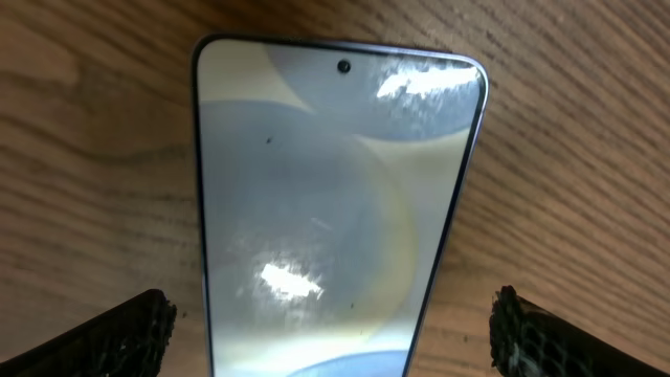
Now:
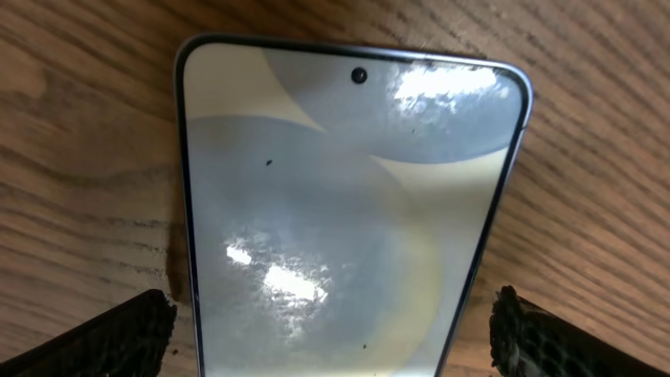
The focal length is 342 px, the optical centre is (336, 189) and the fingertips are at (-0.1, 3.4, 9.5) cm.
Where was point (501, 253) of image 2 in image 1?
[470, 224]
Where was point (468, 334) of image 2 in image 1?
[445, 297]
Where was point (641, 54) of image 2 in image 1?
[581, 50]
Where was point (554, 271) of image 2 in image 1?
[517, 240]
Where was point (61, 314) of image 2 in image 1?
[84, 279]
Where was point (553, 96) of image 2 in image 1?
[510, 86]
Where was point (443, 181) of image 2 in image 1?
[416, 158]
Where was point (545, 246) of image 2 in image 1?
[508, 217]
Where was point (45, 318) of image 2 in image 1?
[71, 284]
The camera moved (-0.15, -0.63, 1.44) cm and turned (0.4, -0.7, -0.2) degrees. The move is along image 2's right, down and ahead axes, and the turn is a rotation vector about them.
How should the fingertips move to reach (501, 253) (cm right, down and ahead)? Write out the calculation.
In image 1: (470, 224)
Lens distortion: small
Corrected for the turn = (470, 224) rotated by (-0.4, 0.7, 0.2) degrees = (475, 227)
Disparity in x = 475 - 501 = -26 px
Pixels from centre = 475 - 336 = 139 px
Depth = (focal length · move right - pixels from centre · move ahead) / disparity = (342 · (-0.15) - 139 · 1.44) / (-26) = (-51.3 - 200.16) / (-26) = -251.46 / (-26) = 9.7 cm
Right of the camera = (x - centre x) · depth / focal length = (501 - 336) · 9.7 / 342 = 4.7 cm
Down from the camera = (y - centre y) · depth / focal length = (253 - 189) · 9.7 / 342 = 1.8 cm
Offset = (right, down, depth) - fingertips = (4.7, 1.8, 9.7) - (-0.1, 3.4, 9.5) = (4.8, -1.6, 0.2) cm
Between the fingers? maybe
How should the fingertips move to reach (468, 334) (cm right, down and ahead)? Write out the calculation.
In image 1: (445, 297)
Lens distortion: small
Corrected for the turn = (445, 297) rotated by (-0.4, 0.7, 0.2) degrees = (449, 300)
Disparity in y = 300 - 334 = -34 px
Pixels from centre = 300 - 189 = 111 px
Depth = (focal length · move down - pixels from centre · move ahead) / disparity = (342 · (-0.63) - 111 · 1.44) / (-34) = (-215.46 - 159.84) / (-34) = -375.3 / (-34) = 11.0 cm
Right of the camera = (x - centre x) · depth / focal length = (468 - 336) · 11.0 / 342 = 4.2 cm
Down from the camera = (y - centre y) · depth / focal length = (334 - 189) · 11.0 / 342 = 4.7 cm
Offset = (right, down, depth) - fingertips = (4.2, 4.7, 11.0) - (-0.1, 3.4, 9.5) = (4.3, 1.3, 1.5) cm
Between the fingers? no
